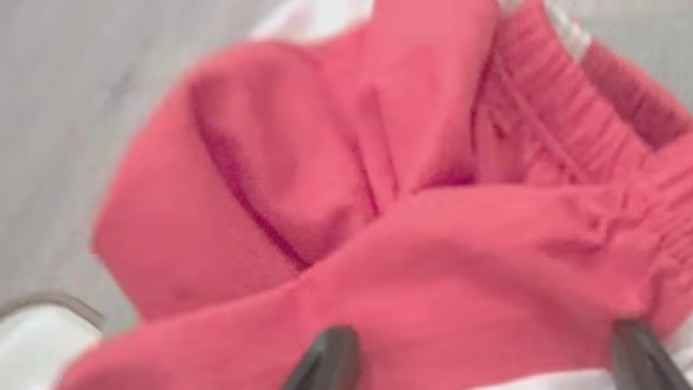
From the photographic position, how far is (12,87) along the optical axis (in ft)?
3.657

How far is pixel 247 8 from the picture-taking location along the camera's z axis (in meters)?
1.058

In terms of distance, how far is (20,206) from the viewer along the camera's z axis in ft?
3.127

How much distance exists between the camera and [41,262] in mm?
876

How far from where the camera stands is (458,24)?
148 mm

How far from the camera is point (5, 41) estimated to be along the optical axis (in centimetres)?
119.7

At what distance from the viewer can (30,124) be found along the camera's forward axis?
1.044 metres

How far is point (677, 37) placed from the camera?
24.9 centimetres

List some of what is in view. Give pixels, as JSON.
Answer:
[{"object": "garment", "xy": [455, 253]}]
